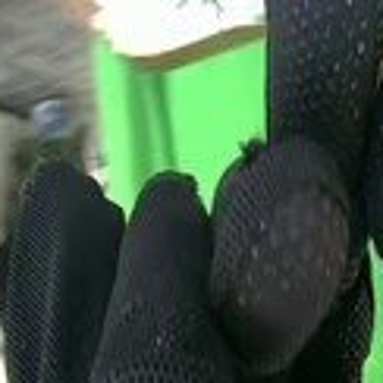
Q: What's the additional depth of the point at <48, 124> compared with the point at <173, 146>?
[A] 1.65 m
[B] 0.93 m
A: A
Q: What's the additional depth of the point at <211, 70> compared with the point at <381, 353>?
[A] 0.97 m
[B] 0.26 m
[C] 0.13 m
[D] 0.50 m
A: B
Q: What distance separates the point at <111, 108> from the camera?
[A] 3.23 m
[B] 1.46 m
[C] 4.81 m
[D] 2.17 m
A: B
Q: Any idea how far the point at <381, 353> is from the point at <180, 130>?
[A] 0.43 m
[B] 1.71 m
[C] 0.85 m
A: C
